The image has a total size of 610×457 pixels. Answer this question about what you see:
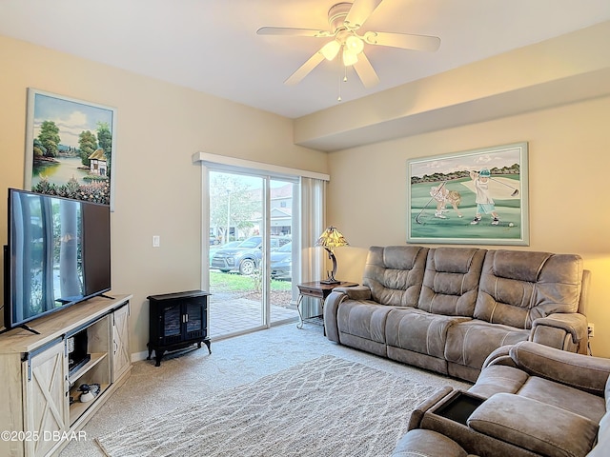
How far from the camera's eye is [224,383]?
3027mm

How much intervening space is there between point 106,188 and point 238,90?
1.75 meters

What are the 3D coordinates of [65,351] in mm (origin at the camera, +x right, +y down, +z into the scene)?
(-1463, 753, 2229)

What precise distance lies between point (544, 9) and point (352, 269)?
3575 mm

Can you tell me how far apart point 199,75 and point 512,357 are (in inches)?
141

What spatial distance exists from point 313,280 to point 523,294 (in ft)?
8.93

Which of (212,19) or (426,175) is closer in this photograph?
(212,19)

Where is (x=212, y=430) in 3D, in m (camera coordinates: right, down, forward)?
(-0.58, 1.27, 2.29)

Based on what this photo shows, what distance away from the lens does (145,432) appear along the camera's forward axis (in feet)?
7.47

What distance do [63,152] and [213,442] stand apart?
8.61 feet

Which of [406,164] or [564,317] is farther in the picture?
[406,164]

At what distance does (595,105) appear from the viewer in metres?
3.30

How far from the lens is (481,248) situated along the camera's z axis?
3.92m

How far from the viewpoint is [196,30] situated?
9.29 feet

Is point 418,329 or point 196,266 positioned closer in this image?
point 418,329

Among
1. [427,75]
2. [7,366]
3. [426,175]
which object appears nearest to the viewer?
[7,366]

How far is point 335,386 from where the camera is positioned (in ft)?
9.70

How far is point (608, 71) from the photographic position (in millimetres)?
2783

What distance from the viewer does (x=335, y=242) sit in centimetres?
474

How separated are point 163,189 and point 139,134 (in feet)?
1.93

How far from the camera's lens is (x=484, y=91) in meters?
3.29

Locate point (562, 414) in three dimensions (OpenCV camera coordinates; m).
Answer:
(0.89, 0.64, 1.25)

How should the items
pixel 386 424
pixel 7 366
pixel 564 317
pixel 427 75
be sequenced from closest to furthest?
1. pixel 7 366
2. pixel 386 424
3. pixel 564 317
4. pixel 427 75
